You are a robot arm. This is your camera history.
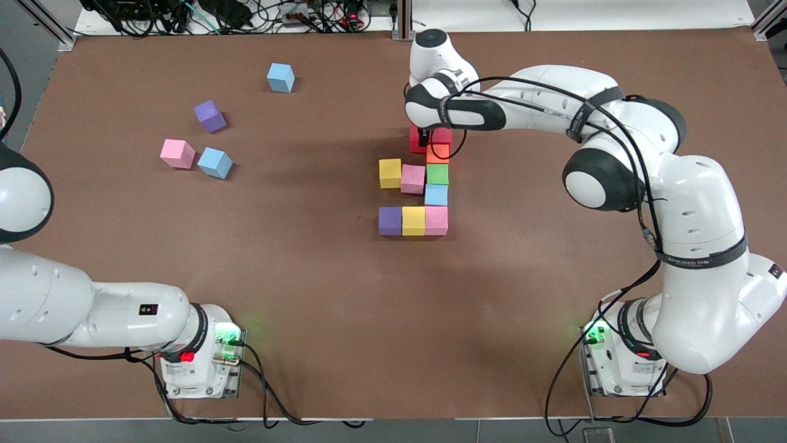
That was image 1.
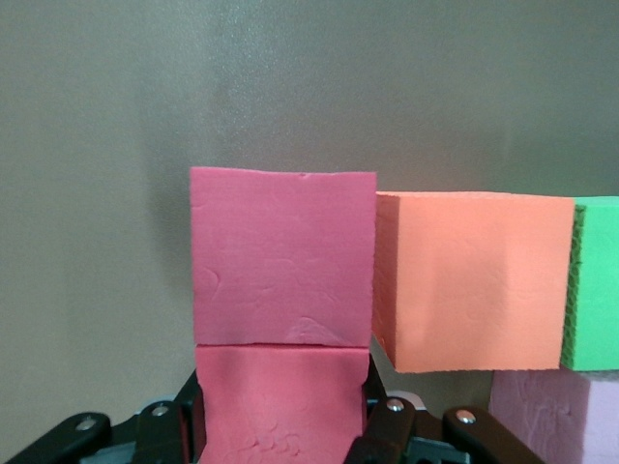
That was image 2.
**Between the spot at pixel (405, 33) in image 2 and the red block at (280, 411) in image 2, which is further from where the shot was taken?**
spot at pixel (405, 33) in image 2

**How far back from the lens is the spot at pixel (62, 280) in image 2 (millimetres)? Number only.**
174

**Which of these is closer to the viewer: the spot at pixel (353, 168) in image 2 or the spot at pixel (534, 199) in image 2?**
spot at pixel (534, 199) in image 2

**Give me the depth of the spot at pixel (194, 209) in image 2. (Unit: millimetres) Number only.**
114

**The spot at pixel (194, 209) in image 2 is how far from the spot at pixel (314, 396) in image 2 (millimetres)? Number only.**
72

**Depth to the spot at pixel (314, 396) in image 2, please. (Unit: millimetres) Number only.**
124

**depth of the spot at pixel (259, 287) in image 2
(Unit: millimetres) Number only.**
117

